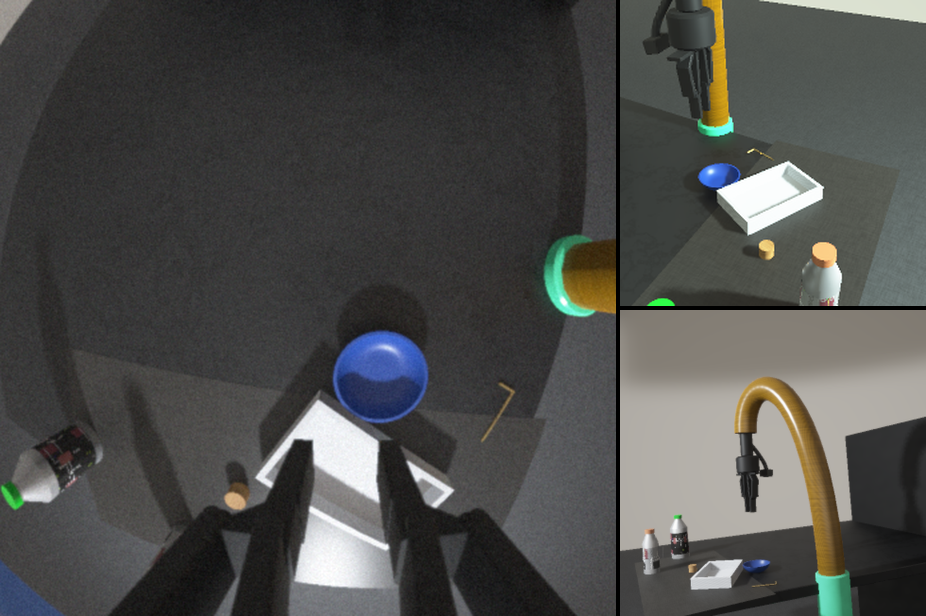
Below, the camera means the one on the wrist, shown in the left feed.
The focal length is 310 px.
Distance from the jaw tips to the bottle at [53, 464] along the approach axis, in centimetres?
8.9 centimetres

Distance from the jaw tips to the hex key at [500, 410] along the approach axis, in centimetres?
18.0 centimetres

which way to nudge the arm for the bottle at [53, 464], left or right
left

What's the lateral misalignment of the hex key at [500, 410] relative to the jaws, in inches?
6.6 inches to the right

